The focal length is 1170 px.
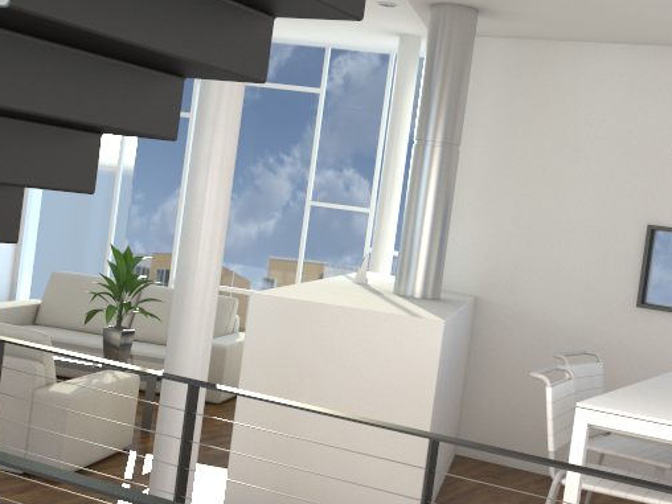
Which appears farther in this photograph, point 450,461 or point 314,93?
point 314,93

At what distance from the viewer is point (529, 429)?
6.03 m

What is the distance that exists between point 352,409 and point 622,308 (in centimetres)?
198

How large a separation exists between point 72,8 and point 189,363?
5.82 feet

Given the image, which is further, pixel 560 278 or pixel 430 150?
pixel 560 278

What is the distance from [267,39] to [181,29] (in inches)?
14.5

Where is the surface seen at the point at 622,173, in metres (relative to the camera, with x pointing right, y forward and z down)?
(1.42, 5.85, -0.39)

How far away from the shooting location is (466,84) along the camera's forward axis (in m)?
5.42

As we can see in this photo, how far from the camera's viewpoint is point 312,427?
445 cm

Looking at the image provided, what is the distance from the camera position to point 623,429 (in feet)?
11.3

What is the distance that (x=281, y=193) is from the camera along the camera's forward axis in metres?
9.03

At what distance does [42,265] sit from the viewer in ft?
30.8

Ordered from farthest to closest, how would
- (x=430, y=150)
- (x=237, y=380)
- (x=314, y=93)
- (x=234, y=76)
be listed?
(x=314, y=93)
(x=237, y=380)
(x=430, y=150)
(x=234, y=76)

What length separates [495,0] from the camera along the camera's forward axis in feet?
16.9

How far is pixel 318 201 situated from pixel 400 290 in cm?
360

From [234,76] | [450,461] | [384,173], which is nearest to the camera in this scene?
[234,76]

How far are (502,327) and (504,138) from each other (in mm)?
984

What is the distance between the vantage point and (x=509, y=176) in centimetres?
611

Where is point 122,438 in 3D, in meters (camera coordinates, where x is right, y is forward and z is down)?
(-0.95, 5.17, 0.83)

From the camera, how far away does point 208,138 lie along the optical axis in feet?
12.4

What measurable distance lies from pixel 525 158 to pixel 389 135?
73.4 inches

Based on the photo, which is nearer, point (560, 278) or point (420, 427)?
point (420, 427)

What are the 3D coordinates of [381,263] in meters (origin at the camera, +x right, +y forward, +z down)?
(0.30, 7.82, 0.08)
